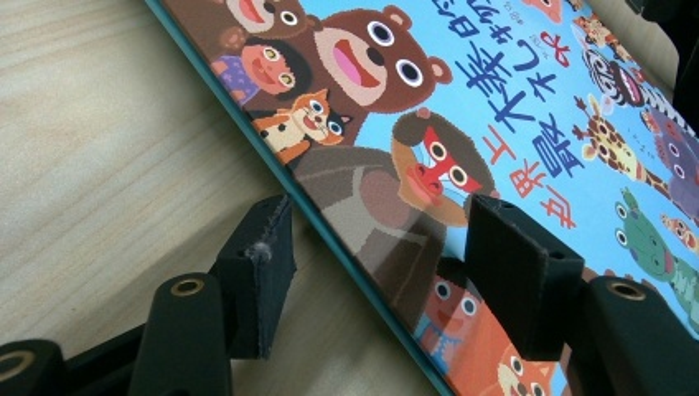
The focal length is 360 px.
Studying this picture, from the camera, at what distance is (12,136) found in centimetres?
9.6

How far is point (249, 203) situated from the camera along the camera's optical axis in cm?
11.8

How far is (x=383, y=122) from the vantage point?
0.129 m

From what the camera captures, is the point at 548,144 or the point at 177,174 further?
the point at 548,144

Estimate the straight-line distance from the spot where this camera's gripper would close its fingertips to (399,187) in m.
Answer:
0.013

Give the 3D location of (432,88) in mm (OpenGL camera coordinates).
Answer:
(37, 49, -161)

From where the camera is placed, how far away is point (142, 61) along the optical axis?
0.393 feet

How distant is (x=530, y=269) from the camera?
2.88 inches

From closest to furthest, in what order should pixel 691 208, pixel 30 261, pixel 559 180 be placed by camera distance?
1. pixel 30 261
2. pixel 559 180
3. pixel 691 208

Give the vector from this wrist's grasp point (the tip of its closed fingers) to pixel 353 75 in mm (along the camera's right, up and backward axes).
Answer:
(-8, 53, -20)

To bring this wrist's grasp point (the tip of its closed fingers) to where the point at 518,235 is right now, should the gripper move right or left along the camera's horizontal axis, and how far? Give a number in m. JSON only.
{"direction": "right", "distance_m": 0.027}

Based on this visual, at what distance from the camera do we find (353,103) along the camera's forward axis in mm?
125

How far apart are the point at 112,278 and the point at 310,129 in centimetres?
6.8

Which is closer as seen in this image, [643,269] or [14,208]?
[14,208]

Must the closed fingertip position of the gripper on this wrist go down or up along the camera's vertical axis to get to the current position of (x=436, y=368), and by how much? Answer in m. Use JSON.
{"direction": "down", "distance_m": 0.037}

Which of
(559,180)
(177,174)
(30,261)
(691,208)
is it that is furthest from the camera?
(691,208)

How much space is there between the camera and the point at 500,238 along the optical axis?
85 mm

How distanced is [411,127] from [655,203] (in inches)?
6.46

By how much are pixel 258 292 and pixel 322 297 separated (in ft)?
0.180

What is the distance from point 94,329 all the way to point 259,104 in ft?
0.237

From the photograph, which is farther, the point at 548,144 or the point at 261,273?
the point at 548,144

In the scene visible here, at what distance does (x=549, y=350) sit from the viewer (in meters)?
0.074

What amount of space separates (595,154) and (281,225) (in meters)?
0.190

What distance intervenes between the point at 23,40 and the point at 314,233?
0.104 metres

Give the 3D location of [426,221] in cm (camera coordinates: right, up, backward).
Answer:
(2.5, -0.8, -11.6)

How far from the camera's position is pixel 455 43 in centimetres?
18.1

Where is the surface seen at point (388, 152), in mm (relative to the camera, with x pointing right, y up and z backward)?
(13, 16, -122)
